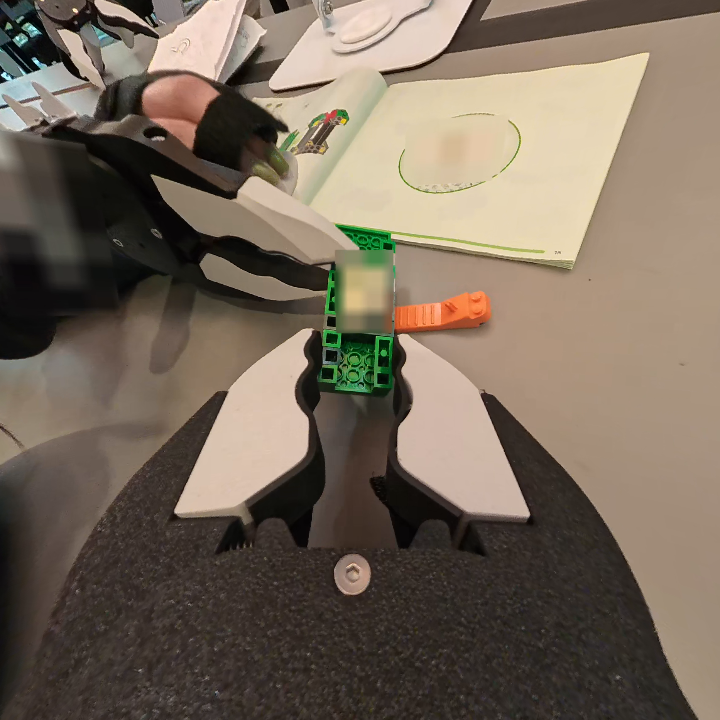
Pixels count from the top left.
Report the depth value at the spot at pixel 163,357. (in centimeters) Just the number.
24.1
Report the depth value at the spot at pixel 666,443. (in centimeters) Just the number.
12.5
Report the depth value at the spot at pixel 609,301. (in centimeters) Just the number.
15.4
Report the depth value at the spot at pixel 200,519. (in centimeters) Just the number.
6.1
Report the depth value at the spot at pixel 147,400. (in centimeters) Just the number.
22.6
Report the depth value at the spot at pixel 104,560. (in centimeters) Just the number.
5.4
